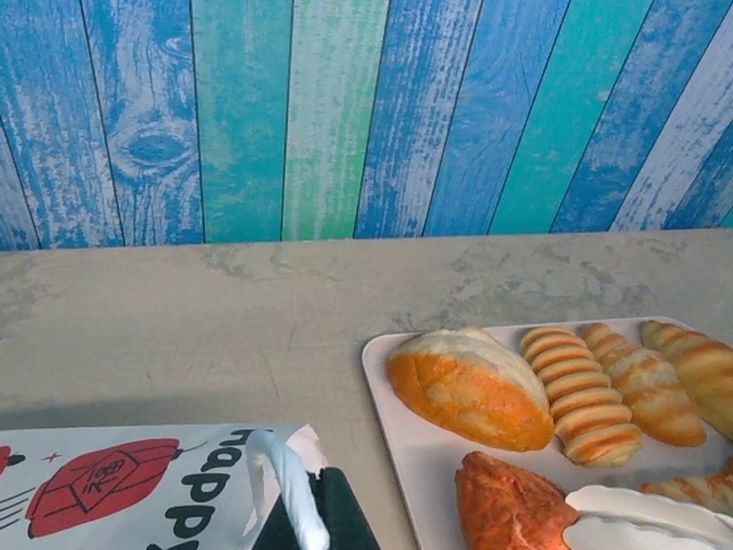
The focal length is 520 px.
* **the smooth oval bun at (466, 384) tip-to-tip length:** 14.4 cm.
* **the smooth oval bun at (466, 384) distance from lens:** 42.2 cm.
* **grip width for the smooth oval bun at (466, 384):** 8.7 cm.
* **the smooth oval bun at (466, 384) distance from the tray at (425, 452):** 6.7 cm.
